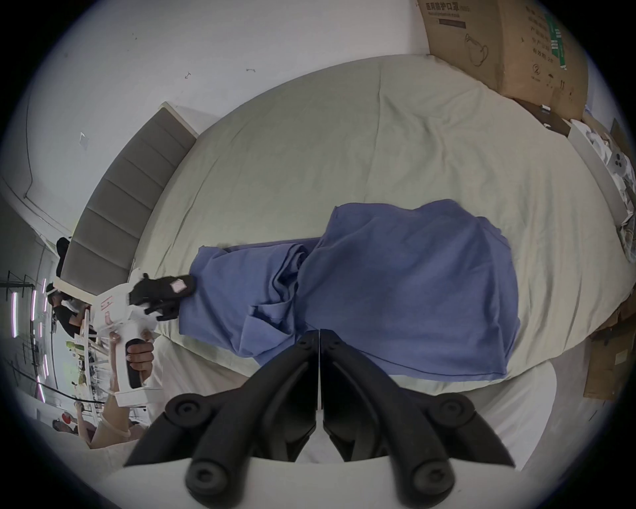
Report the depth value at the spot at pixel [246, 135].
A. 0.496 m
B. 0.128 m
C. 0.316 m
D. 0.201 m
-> A
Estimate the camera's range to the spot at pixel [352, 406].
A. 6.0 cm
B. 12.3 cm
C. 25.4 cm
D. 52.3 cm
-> A
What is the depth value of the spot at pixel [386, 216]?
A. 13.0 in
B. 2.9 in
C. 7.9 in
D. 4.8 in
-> C
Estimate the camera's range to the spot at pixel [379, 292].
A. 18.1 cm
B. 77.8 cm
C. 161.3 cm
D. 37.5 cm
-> A
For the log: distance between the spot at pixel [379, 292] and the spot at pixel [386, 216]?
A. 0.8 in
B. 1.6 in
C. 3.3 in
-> C
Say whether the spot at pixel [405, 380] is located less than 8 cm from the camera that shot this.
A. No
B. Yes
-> A
